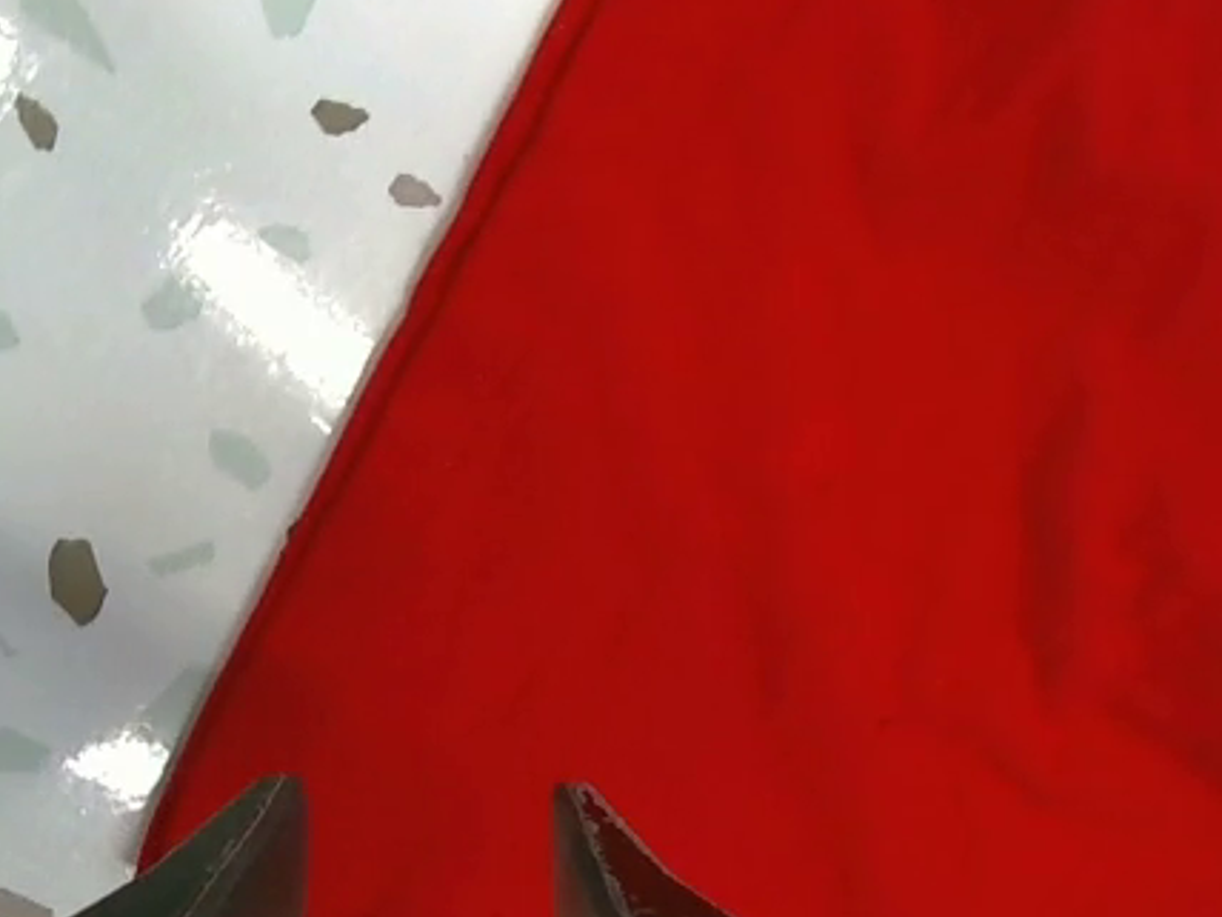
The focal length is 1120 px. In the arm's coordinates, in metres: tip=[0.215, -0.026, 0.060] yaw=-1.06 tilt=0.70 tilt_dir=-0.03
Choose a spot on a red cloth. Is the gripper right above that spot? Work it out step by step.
Red cloth: pixel (857, 467)
Spot straight below the gripper: (313, 687)
Offset right in the image ~ 0.118 m
Offset up in the image ~ 0.034 m
Image right, in the arm's axes = (cos(yaw), sin(yaw)) = (cos(-1.06), sin(-1.06)) = (0.489, -0.872)
Image up, in the arm's axes = (-sin(yaw), cos(yaw)) = (0.872, 0.489)
Move = offset right * image right + offset up * image up = 0.118 * (0.489, -0.872) + 0.034 * (0.872, 0.489) = (0.087, -0.086) m
Target = tip + move = (0.215, -0.026) + (0.087, -0.086) = (0.302, -0.112) m
Distance to move = sqrt(0.087**2 + (-0.086)**2) = 0.122 m
Lined up (within 0.02 m)? 0.122 >= 0.02, so no
